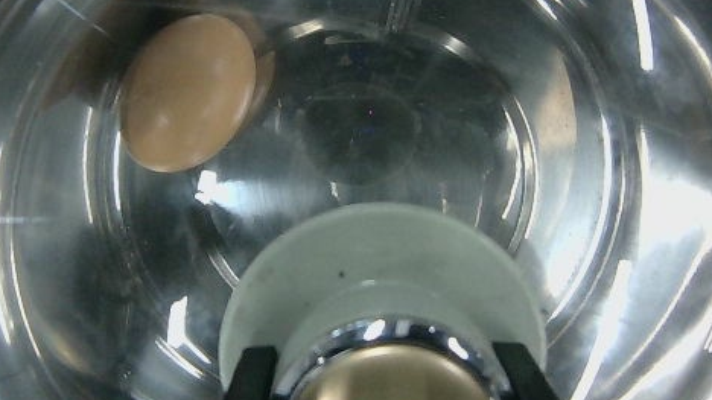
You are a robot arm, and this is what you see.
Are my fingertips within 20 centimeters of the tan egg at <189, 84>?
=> Yes
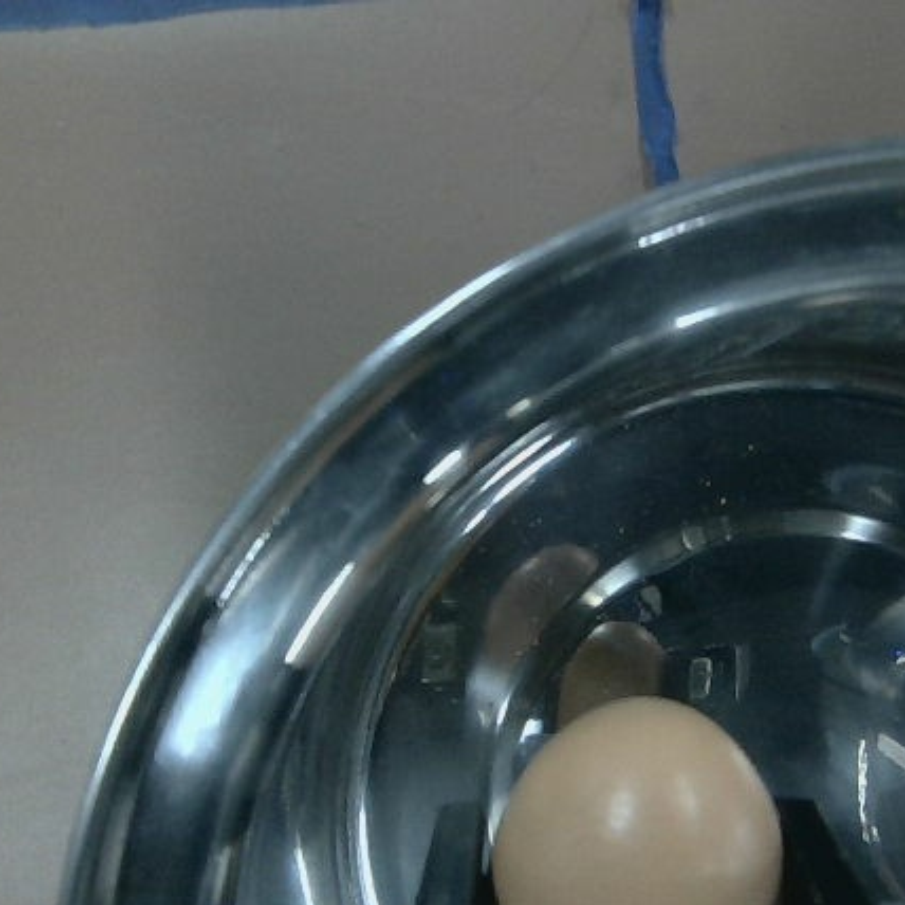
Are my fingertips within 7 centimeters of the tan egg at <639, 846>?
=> Yes
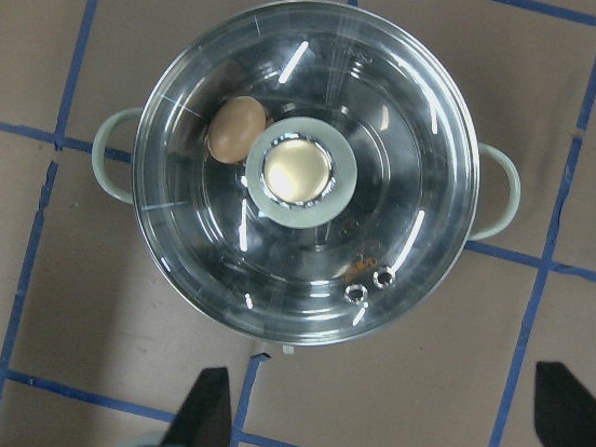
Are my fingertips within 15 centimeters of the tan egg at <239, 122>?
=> No
